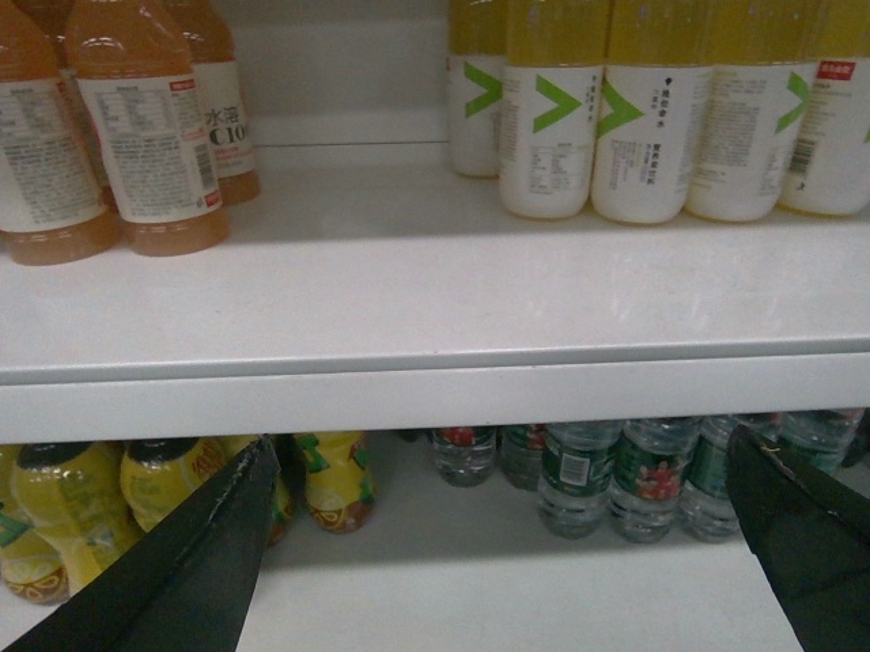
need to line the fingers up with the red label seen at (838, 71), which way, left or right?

right

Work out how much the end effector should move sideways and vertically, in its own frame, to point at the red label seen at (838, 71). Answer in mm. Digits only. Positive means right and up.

(239, 40)

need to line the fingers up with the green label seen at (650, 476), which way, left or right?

right

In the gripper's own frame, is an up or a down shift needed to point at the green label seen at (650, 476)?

down

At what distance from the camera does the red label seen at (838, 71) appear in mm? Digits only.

348

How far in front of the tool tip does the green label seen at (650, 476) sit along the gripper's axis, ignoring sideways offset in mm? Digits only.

264

